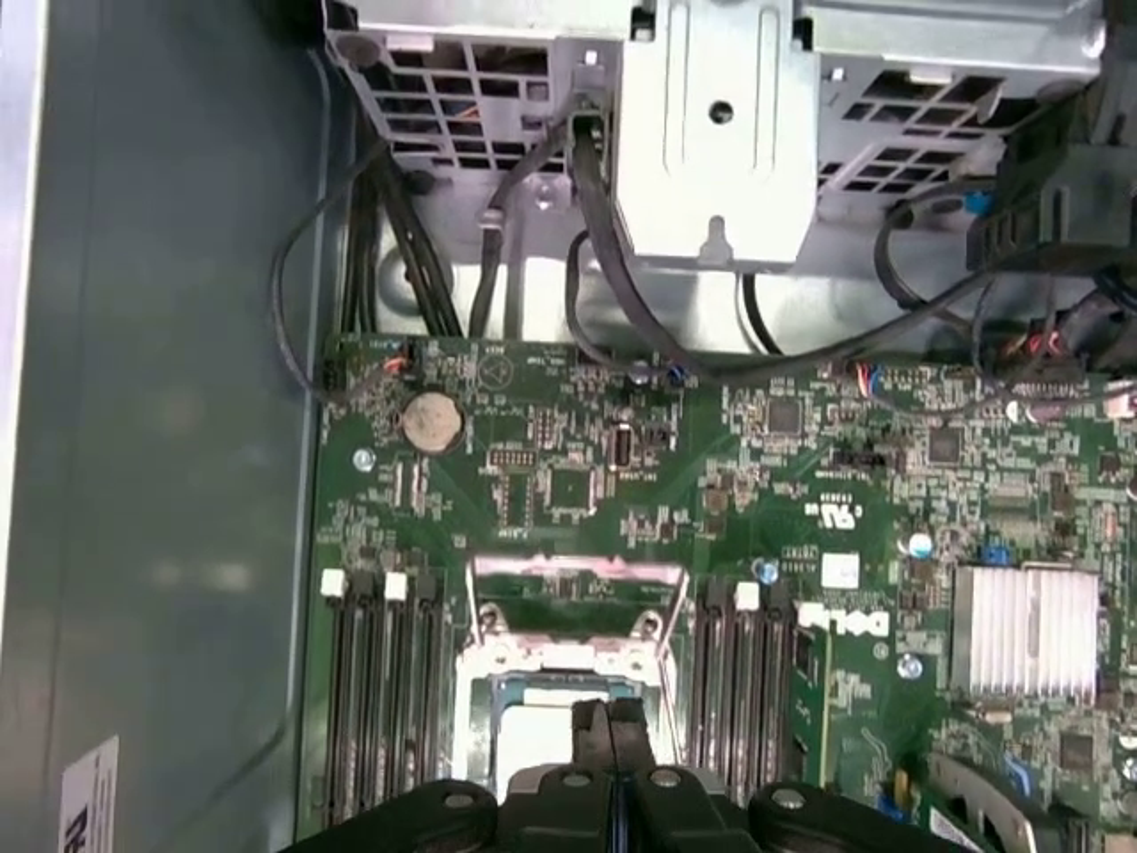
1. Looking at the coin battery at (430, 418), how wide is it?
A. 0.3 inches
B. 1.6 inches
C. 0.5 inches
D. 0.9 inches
D. 0.9 inches
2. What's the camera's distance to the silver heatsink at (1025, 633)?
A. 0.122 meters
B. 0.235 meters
B. 0.235 meters
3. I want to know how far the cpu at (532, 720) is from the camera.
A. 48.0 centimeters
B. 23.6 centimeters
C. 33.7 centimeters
B. 23.6 centimeters
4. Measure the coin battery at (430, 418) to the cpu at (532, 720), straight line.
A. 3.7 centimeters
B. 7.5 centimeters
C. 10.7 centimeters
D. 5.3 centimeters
C. 10.7 centimeters
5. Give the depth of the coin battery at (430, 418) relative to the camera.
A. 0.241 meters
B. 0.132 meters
A. 0.241 meters
